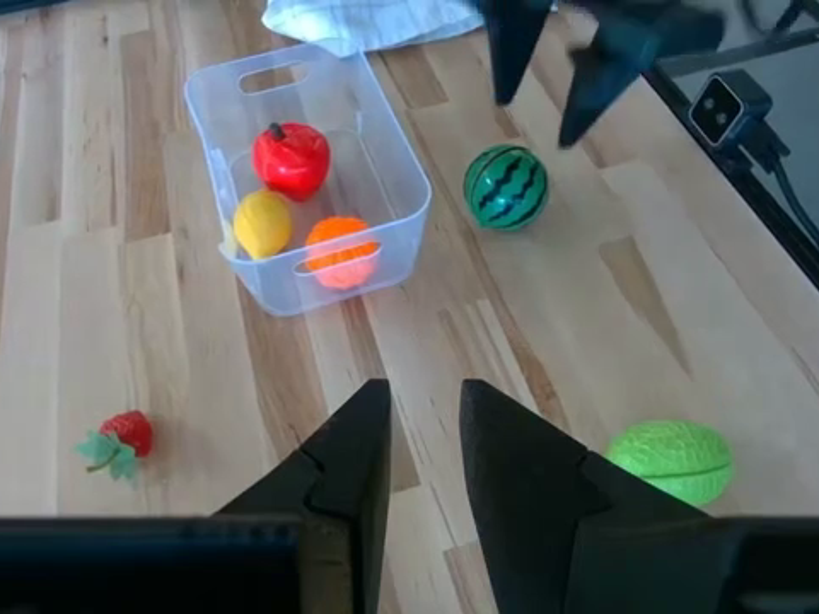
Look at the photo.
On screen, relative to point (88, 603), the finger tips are higher.
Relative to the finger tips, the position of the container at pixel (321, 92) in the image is higher.
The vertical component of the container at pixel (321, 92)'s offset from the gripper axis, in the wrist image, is 7.2 cm up.
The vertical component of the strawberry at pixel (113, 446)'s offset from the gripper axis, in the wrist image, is 13.3 cm down.
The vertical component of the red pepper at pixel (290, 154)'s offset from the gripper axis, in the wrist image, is 2.6 cm up.
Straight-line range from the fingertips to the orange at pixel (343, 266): 25.6 cm.
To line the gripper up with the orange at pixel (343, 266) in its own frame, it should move 3.8 cm left and 3.9 cm down.
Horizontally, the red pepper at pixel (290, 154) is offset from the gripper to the left.
